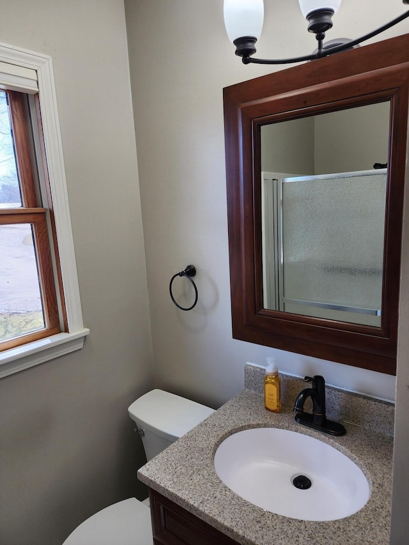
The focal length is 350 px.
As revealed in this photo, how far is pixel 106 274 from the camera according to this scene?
1559 millimetres

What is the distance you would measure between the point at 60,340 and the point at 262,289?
2.66ft

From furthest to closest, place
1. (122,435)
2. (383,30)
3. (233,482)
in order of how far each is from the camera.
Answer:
(122,435), (233,482), (383,30)

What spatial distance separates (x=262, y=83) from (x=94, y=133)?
740 mm

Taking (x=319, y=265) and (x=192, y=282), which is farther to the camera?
(x=192, y=282)

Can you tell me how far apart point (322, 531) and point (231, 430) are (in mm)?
417

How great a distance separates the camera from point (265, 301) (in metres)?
1.23

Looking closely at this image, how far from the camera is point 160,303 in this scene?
1697 millimetres

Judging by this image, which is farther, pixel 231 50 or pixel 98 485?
pixel 98 485

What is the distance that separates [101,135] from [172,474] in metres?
1.30

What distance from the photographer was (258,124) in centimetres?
113

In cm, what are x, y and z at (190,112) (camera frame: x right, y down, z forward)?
(-5, -64, 140)

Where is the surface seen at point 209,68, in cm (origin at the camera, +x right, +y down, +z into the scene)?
(2, -76, 132)

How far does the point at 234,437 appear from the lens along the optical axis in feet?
3.84

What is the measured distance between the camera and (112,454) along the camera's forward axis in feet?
5.42

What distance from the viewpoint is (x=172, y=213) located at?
61.2 inches

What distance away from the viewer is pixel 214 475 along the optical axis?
99cm

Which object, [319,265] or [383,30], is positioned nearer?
[383,30]

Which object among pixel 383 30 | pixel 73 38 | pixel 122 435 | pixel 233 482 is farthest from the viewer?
pixel 122 435

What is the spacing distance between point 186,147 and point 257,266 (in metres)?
0.60

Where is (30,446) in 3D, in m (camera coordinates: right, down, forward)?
(-0.66, 0.67, 1.35)

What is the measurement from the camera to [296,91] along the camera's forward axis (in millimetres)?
1029

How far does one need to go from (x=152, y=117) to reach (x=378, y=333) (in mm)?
1233
